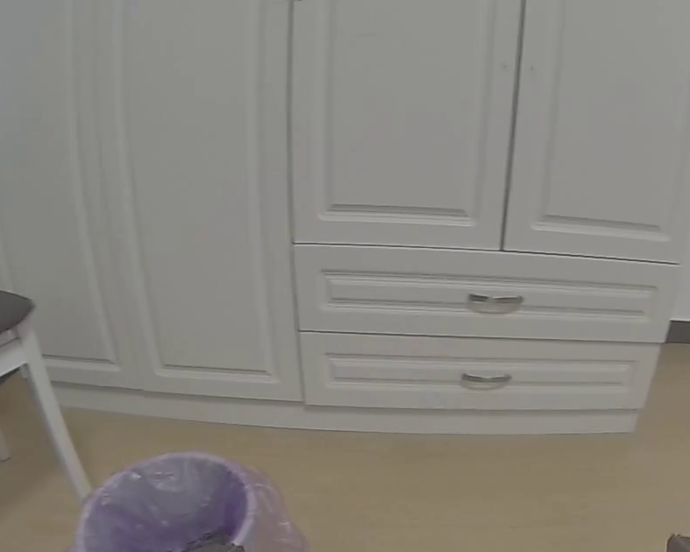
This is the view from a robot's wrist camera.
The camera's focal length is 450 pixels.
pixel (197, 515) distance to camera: 59.3 cm.
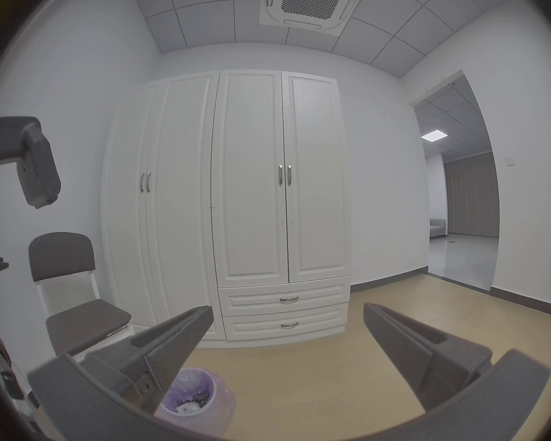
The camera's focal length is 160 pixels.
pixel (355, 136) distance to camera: 150.3 cm.
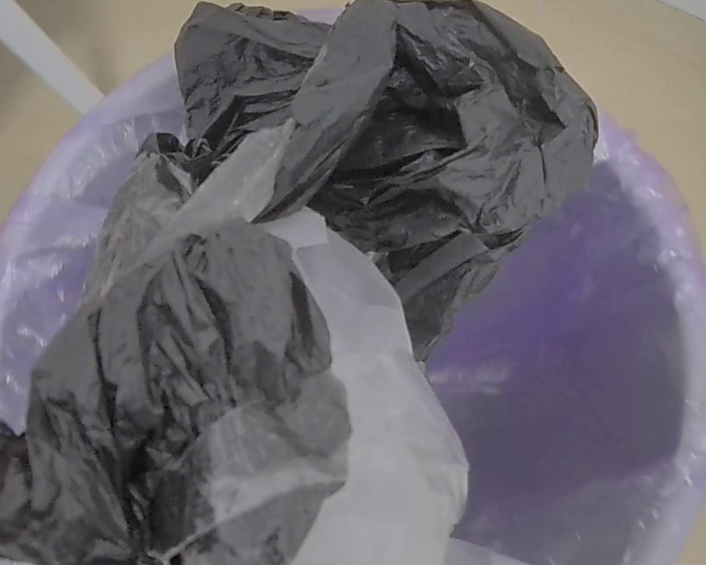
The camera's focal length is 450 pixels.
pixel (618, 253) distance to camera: 12.7 cm.
